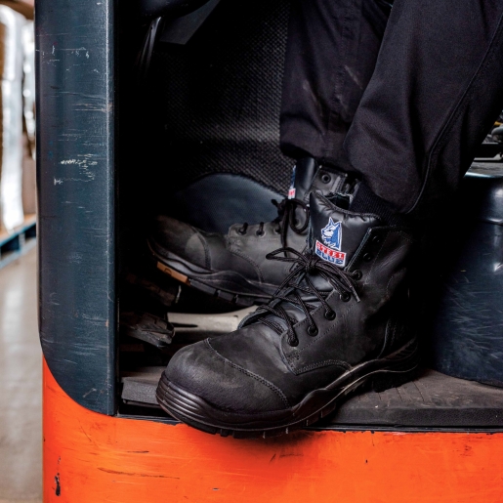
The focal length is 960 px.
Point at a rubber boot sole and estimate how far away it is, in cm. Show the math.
Pixel: (295, 414)
Edge pixels: (176, 418), (414, 373)
Apparent span = sqrt((414 - 176)^2 + (418 - 373)^2) = 242 px
Actual span: about 22.6 cm
Depth = focal length * actual span / apparent span = 960 * 22.6 / 242 = 89.7 cm
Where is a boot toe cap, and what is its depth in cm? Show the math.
Pixel: (223, 381)
Edge pixels: (171, 359), (284, 408)
Apparent span = sqrt((284 - 171)^2 + (408 - 359)^2) = 123 px
Actual span: about 11.4 cm
Depth = focal length * actual span / apparent span = 960 * 11.4 / 123 = 89.0 cm
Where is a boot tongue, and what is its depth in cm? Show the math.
Pixel: (336, 230)
Edge pixels: (310, 207), (357, 248)
Apparent span = sqrt((357 - 310)^2 + (248 - 207)^2) = 62 px
Actual span: about 6.2 cm
Depth = focal length * actual span / apparent span = 960 * 6.2 / 62 = 96.0 cm
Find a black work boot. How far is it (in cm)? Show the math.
Pixel: (306, 335)
Edge pixels: (190, 425), (411, 247)
Apparent span = sqrt((411 - 190)^2 + (425 - 247)^2) = 284 px
Actual span: about 27.5 cm
Depth = focal length * actual span / apparent span = 960 * 27.5 / 284 = 93.0 cm
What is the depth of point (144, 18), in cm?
92.3
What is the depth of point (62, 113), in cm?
87.9
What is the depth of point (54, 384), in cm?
93.8
